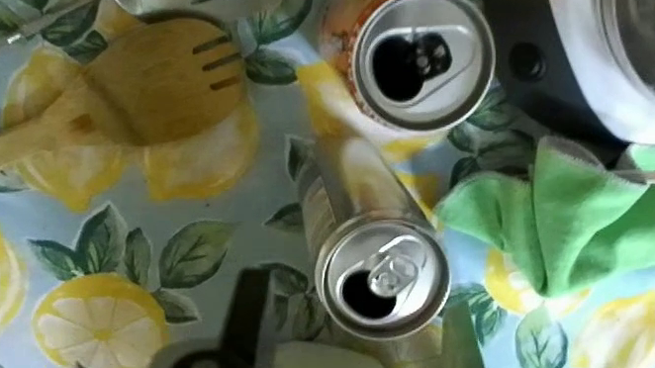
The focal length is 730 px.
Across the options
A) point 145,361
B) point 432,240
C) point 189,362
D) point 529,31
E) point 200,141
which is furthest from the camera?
point 145,361

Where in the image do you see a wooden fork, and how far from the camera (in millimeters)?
[143,80], 405 millimeters

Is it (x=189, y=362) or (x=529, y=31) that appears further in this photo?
(x=529, y=31)

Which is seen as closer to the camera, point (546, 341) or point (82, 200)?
point (82, 200)

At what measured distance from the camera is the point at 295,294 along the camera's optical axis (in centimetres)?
46.1

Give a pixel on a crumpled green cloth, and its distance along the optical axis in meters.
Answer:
(589, 223), 0.398 meters

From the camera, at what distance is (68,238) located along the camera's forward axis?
0.438 meters

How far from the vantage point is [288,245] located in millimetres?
450

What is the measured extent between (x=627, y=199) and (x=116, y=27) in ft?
0.967

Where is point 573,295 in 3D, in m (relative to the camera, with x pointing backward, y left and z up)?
(-0.471, -0.161, -0.073)

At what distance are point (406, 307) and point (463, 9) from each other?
120 mm

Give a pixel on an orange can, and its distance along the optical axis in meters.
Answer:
(411, 54), 0.269 meters

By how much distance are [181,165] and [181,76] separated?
5.4 cm

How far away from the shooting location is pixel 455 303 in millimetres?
465

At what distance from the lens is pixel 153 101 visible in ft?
1.340

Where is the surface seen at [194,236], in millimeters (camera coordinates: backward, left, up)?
(-443, 81, -33)

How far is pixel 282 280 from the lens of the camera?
1.500ft

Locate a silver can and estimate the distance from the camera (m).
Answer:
(381, 273), 0.290 m

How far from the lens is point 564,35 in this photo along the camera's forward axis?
0.377 metres

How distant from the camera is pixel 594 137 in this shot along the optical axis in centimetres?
41.6

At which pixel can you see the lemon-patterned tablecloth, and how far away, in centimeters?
(233,229), 44.3 centimeters

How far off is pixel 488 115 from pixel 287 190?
0.128m
